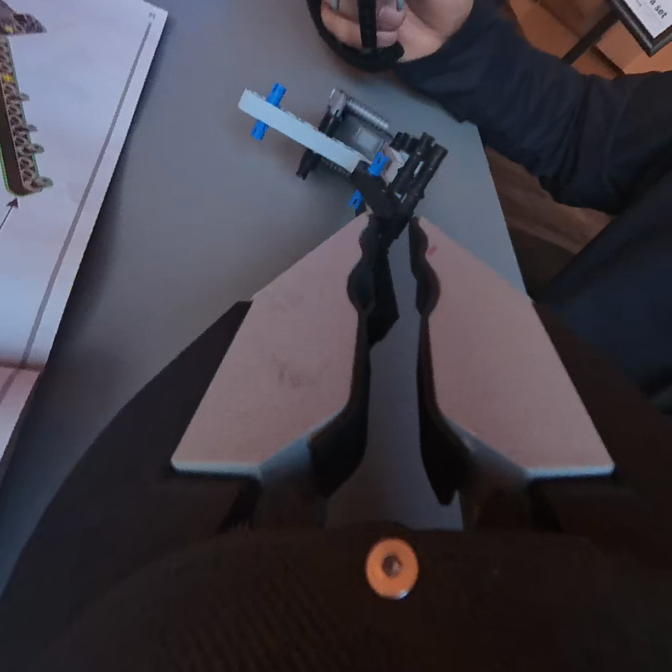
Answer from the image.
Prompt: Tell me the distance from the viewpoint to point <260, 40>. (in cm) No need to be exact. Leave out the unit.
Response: 25

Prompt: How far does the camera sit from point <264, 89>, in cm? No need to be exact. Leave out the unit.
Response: 23

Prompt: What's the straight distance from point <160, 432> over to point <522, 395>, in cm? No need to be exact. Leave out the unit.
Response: 6

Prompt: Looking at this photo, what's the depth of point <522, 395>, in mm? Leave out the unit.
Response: 74

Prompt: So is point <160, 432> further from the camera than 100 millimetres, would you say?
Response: no

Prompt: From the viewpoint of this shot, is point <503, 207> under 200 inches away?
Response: yes

